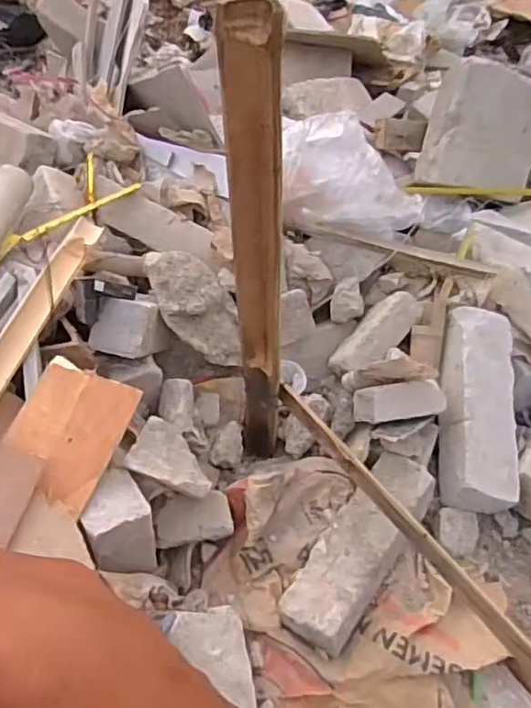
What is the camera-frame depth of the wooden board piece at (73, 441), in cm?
72.6
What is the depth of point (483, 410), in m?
0.858
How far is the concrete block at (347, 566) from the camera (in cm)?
78.1
